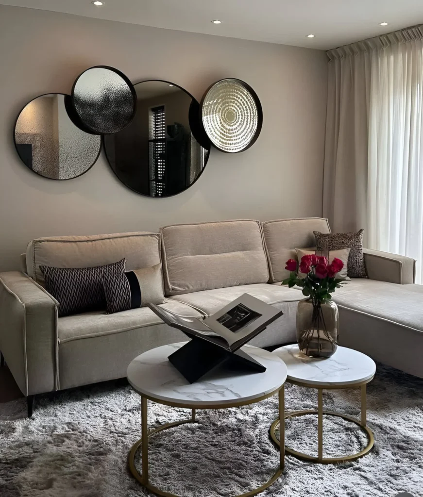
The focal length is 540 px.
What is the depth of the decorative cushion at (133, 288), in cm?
320.1
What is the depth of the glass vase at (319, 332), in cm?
245.5
